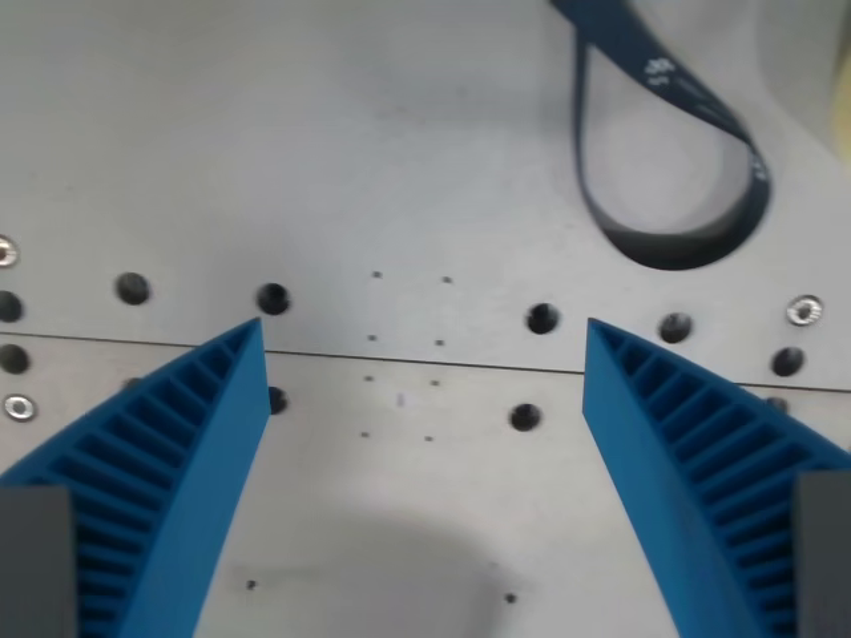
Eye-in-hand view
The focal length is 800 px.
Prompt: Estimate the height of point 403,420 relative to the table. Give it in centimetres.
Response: 0

